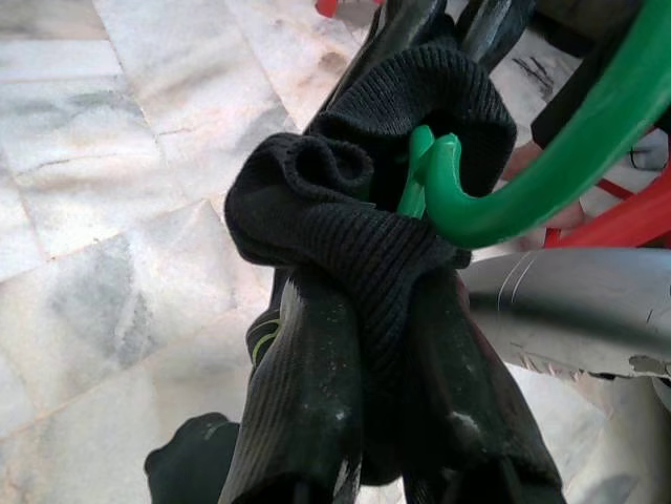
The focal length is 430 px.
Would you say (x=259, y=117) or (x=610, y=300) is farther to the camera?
(x=259, y=117)

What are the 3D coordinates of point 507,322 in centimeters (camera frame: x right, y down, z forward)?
(13.8, 5.6, 34.3)

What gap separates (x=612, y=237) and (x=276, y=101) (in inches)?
32.72

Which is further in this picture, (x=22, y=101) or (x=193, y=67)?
(x=193, y=67)

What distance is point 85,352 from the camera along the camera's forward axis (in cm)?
72.4

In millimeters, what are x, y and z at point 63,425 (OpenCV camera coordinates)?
(-448, 278, 679)

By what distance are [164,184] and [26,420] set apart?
48.2cm

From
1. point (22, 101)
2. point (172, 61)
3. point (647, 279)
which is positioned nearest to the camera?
point (647, 279)

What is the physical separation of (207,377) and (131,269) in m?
0.252

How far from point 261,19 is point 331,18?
217 mm

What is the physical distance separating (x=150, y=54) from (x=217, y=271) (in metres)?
0.572

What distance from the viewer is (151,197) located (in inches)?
33.91

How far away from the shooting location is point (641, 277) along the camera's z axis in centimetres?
25.8

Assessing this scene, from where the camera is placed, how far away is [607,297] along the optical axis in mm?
271

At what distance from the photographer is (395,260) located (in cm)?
6.7

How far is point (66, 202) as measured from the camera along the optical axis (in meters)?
0.811

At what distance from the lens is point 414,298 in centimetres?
6.8

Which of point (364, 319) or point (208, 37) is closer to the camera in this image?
point (364, 319)

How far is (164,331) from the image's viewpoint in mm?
773

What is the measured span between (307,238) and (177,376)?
767 millimetres

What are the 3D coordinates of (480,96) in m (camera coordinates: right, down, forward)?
(0.030, -0.033, 0.087)

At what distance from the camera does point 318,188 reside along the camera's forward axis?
0.259 feet

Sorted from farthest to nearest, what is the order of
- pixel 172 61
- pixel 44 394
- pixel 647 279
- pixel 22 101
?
pixel 172 61, pixel 22 101, pixel 44 394, pixel 647 279
